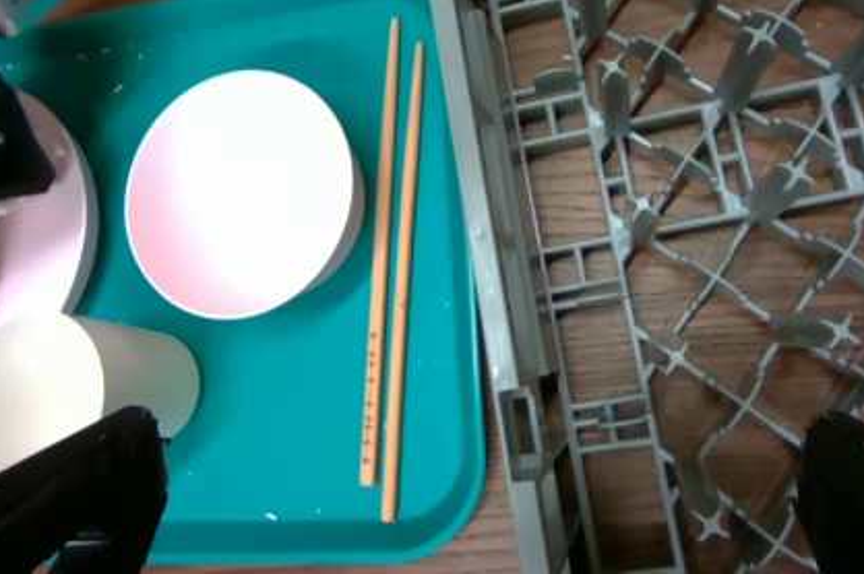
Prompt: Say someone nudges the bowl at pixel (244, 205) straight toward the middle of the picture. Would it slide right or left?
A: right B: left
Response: A

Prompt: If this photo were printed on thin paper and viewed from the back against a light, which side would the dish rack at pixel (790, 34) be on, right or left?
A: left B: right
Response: A

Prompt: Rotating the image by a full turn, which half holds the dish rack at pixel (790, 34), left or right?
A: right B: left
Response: A

